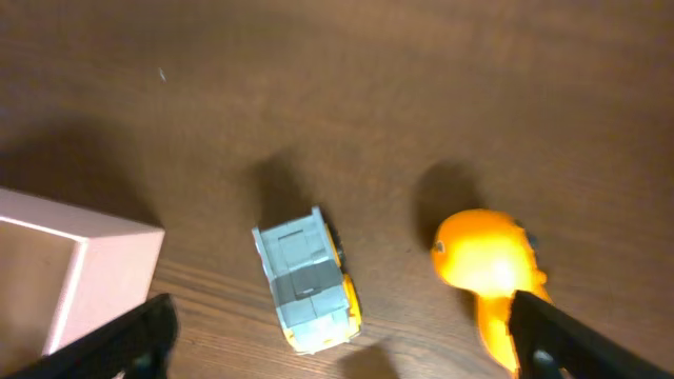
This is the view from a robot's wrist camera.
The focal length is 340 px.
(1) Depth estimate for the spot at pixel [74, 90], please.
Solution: roughly 29.0 centimeters
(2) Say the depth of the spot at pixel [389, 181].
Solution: roughly 30.1 centimeters
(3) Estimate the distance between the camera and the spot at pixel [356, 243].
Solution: roughly 29.4 centimeters
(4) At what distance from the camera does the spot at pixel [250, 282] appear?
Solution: roughly 28.5 centimeters
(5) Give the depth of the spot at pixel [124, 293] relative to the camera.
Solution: roughly 23.7 centimeters
